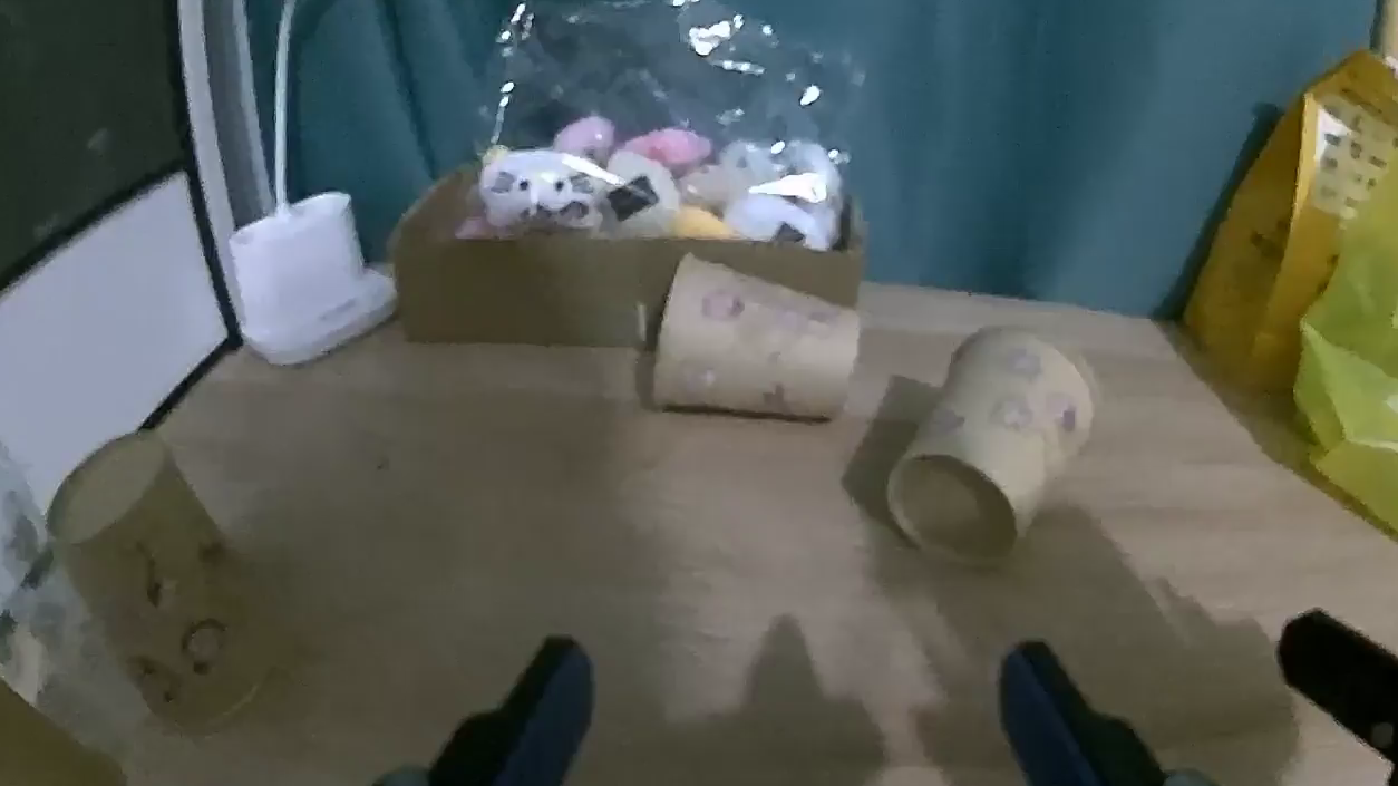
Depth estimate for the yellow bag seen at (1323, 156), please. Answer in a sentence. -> From the viewpoint of this photo, the yellow bag seen at (1323, 156) is 300 mm away.
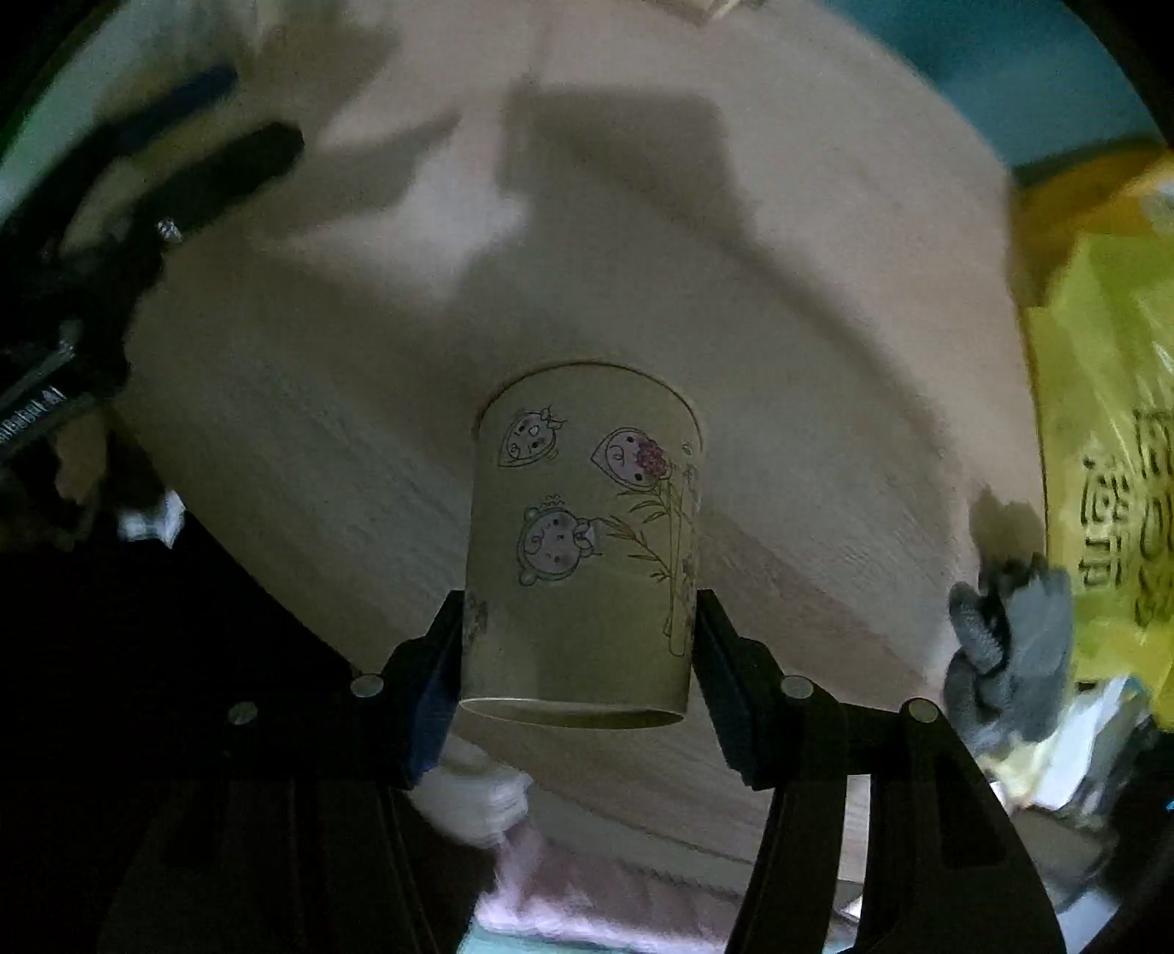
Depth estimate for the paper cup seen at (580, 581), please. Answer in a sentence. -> From the viewpoint of this photo, the paper cup seen at (580, 581) is 87 mm away.
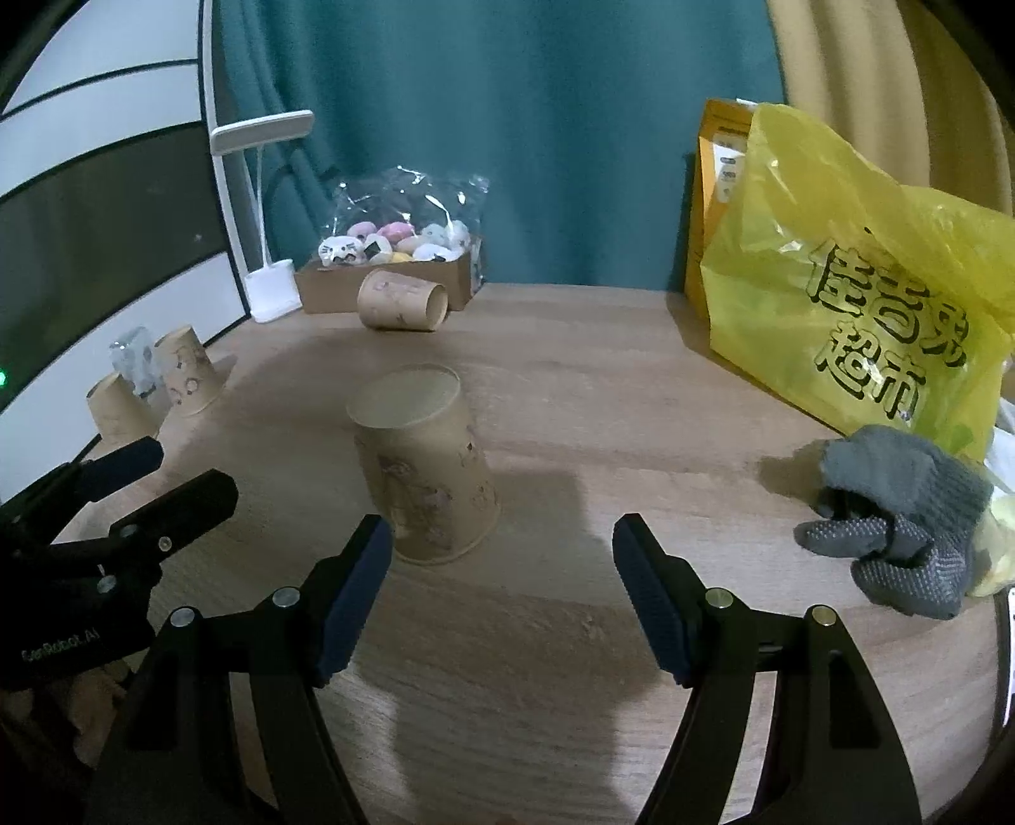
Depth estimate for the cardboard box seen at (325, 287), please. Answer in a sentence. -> From the viewpoint of this photo, the cardboard box seen at (325, 287) is 476 mm away.
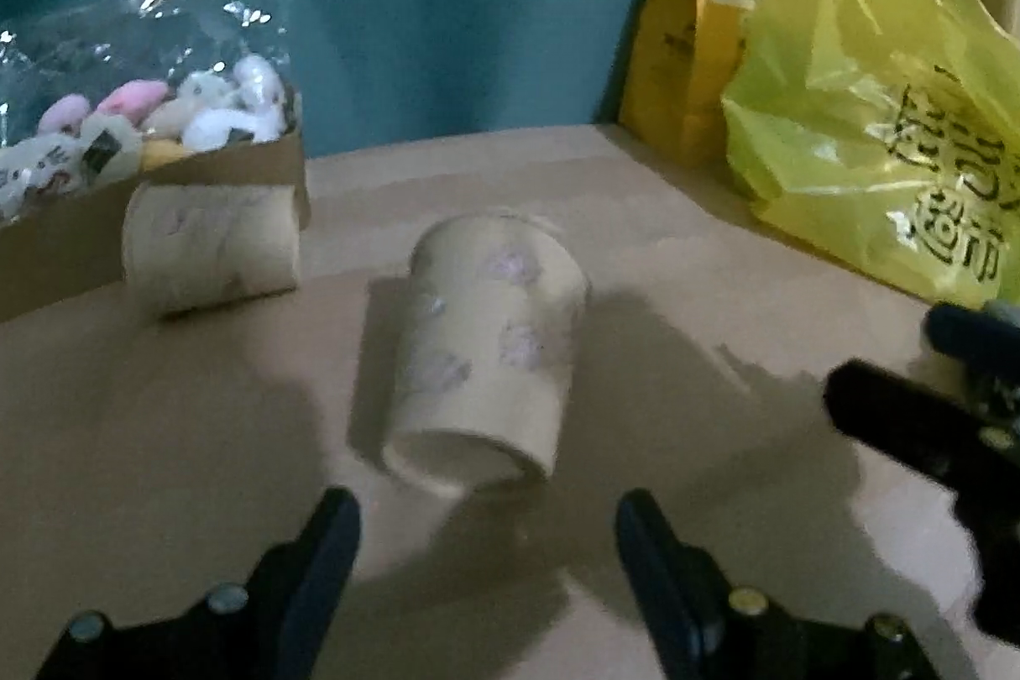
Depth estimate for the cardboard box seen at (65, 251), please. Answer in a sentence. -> From the viewpoint of this photo, the cardboard box seen at (65, 251) is 224 mm away.
